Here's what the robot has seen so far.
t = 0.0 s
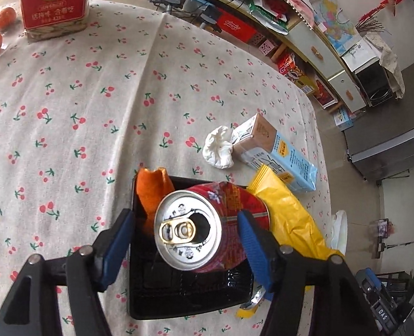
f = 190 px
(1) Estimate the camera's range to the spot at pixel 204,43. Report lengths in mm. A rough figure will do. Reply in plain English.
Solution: The spot at pixel 204,43 has a depth from the camera of 249 mm.
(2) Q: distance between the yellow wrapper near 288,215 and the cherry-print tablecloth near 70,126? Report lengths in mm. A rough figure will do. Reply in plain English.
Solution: The straight-line distance between the yellow wrapper near 288,215 and the cherry-print tablecloth near 70,126 is 204 mm.
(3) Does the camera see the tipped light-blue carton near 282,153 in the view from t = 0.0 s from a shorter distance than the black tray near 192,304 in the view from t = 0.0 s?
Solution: No
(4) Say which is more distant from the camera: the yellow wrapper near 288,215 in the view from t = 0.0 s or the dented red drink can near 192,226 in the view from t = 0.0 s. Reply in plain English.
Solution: Out of the yellow wrapper near 288,215 in the view from t = 0.0 s and the dented red drink can near 192,226 in the view from t = 0.0 s, the one further from the camera is the yellow wrapper.
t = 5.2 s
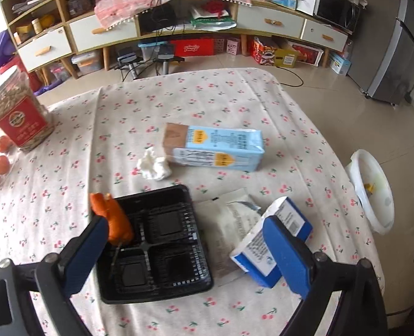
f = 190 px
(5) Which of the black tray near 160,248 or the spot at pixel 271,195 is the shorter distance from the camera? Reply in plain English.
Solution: For the black tray near 160,248 versus the spot at pixel 271,195, closer to the camera is the black tray near 160,248.
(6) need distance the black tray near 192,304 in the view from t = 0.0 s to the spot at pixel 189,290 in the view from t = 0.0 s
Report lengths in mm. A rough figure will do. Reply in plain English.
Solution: The spot at pixel 189,290 in the view from t = 0.0 s lies at a distance from the black tray near 192,304 in the view from t = 0.0 s of about 20 mm.
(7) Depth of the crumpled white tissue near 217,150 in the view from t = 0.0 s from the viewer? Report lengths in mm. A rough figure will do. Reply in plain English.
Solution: The depth of the crumpled white tissue near 217,150 in the view from t = 0.0 s is 189 mm.
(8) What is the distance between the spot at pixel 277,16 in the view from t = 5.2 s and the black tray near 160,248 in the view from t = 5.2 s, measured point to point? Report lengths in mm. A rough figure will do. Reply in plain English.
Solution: The straight-line distance between the spot at pixel 277,16 in the view from t = 5.2 s and the black tray near 160,248 in the view from t = 5.2 s is 1247 mm.
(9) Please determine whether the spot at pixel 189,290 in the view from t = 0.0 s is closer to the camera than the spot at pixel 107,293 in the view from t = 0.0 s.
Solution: No
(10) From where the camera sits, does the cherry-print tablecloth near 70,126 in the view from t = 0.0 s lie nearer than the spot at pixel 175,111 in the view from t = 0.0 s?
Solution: Yes
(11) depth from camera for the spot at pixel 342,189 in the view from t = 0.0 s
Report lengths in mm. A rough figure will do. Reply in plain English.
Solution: The estimated depth of the spot at pixel 342,189 in the view from t = 0.0 s from the camera is 1136 mm.
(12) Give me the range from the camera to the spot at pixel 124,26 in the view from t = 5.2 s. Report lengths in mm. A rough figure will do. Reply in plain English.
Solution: The spot at pixel 124,26 in the view from t = 5.2 s sits 696 mm from the camera.
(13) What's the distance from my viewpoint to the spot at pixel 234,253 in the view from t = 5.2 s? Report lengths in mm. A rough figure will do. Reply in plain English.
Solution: The photo places the spot at pixel 234,253 in the view from t = 5.2 s at a depth of 171 mm.
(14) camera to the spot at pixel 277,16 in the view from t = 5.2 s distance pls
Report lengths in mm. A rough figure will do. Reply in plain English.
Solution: Seen from the camera, the spot at pixel 277,16 in the view from t = 5.2 s lies at a depth of 785 mm.
